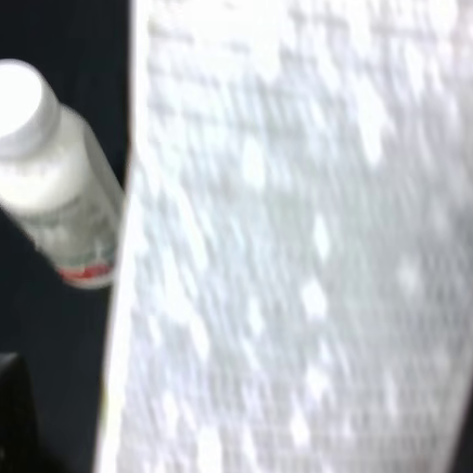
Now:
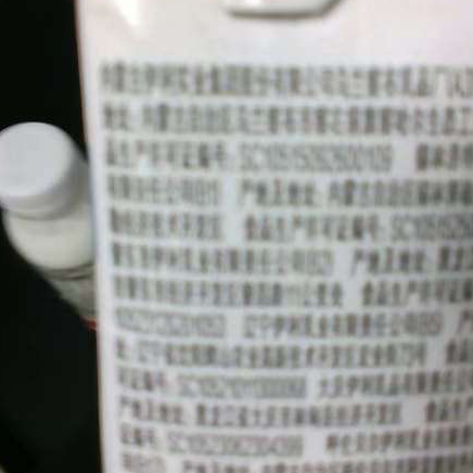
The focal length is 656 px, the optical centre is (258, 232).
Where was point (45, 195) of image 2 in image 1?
[18, 134]
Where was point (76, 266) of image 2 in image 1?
[50, 209]
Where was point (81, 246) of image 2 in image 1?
[56, 189]
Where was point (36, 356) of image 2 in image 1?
[9, 305]
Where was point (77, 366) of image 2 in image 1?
[51, 315]
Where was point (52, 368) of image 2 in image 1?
[25, 317]
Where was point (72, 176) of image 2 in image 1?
[45, 114]
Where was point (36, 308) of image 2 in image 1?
[11, 258]
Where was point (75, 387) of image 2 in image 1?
[48, 336]
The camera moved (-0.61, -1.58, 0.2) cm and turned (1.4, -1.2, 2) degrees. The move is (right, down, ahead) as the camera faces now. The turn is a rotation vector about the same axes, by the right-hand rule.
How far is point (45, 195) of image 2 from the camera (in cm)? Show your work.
In image 1: (18, 134)
Lens distortion: small
With the camera's turn undone = (18, 134) rotated by (-1.4, 1.2, -2) degrees = (31, 159)
Shift in y = 159 - 195 = -36 px
Pixels from centre = 159 - 232 = -73 px
Depth = (focal length * move down - pixels from centre * move ahead) / shift = (656 * (-1.58) - (-73) * 0.2) / (-36) = (-1036.48 - (-14.6)) / (-36) = -1021.88 / (-36) = 28.4 cm
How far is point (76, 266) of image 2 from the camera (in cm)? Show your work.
In image 1: (50, 209)
Lens distortion: small
With the camera's turn undone = (50, 209) rotated by (-1.4, 1.2, -2) degrees = (65, 232)
Shift in y = 232 - 266 = -34 px
Pixels from centre = 232 - 232 = 0 px
Depth = (focal length * move down - pixels from centre * move ahead) / shift = (656 * (-1.58) - 0 * 0.2) / (-34) = (-1036.48 - 0) / (-34) = -1036.48 / (-34) = 30.5 cm
